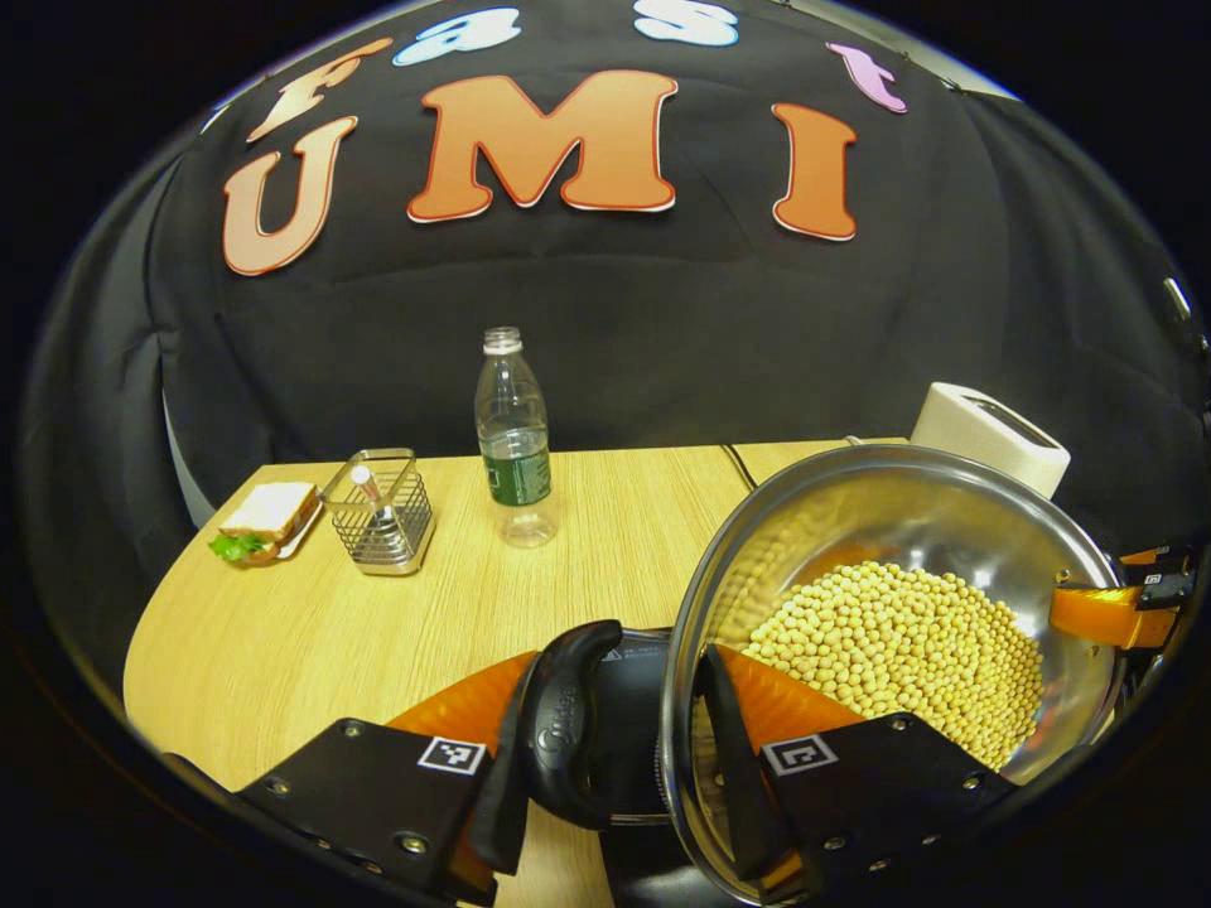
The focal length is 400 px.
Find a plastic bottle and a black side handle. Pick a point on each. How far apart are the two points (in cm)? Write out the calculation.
Plastic bottle: pixel (508, 405), depth ≈ 31.3 cm
Black side handle: pixel (559, 691), depth ≈ 10.0 cm
Gap in the image plane ≈ 14.5 cm
Depth gap = 31.3 - 10.0 = 21.3 cm
Straight-line distance = sqrt(gap in the image plane^2 + depth gap^2) = sqrt(14.5^2 + 21.3^2) = 25.8 cm
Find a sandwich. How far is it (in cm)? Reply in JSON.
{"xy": [273, 512], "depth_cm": 32.9}
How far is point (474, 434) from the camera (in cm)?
61.6
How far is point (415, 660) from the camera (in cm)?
24.6
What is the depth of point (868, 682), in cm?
13.4
